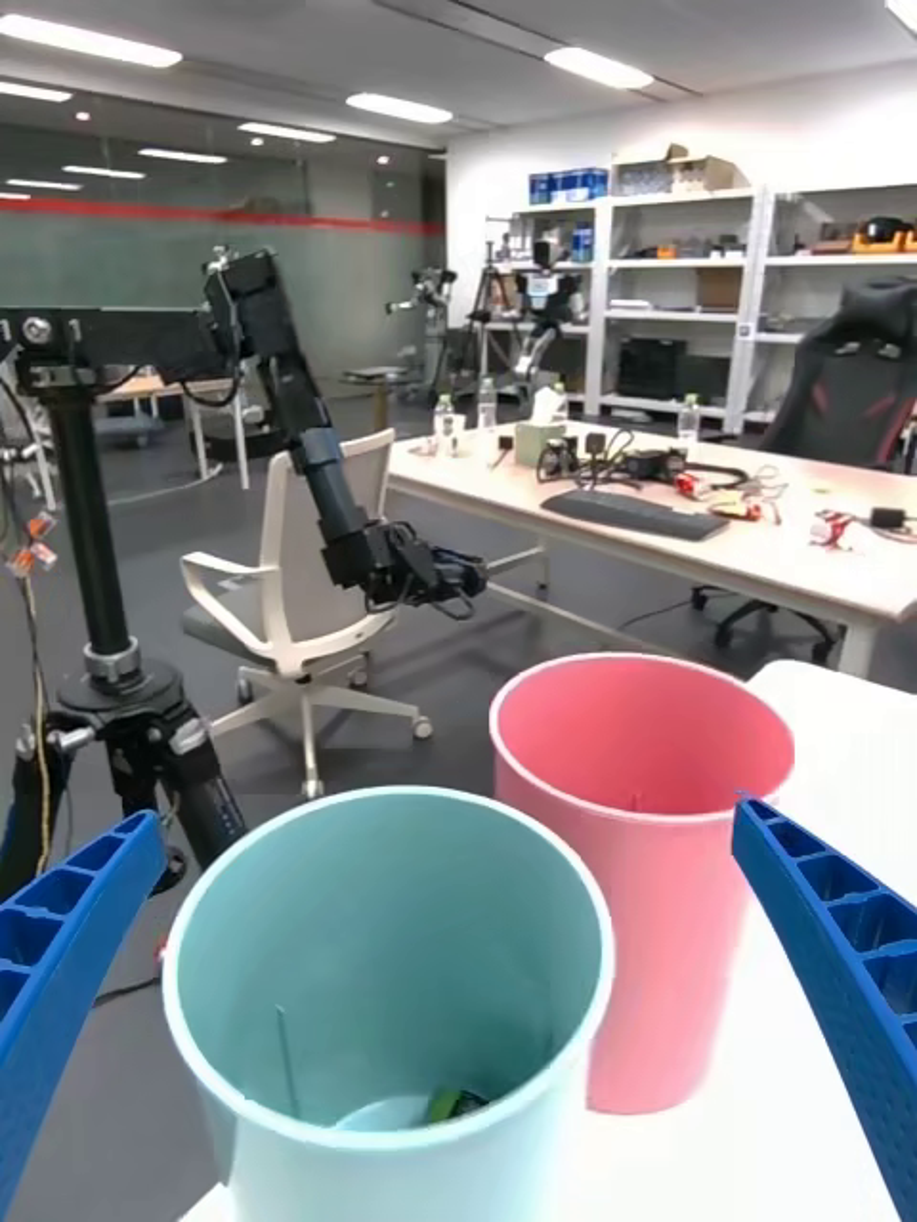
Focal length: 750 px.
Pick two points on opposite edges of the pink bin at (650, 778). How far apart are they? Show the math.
Real span: about 26.4 cm
Edge pixels: (641, 655), (641, 1112)
Apparent span = 1112 - 655 = 457 px
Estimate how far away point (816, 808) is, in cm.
68.0
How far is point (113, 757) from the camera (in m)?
0.662
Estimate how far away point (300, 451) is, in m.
0.574
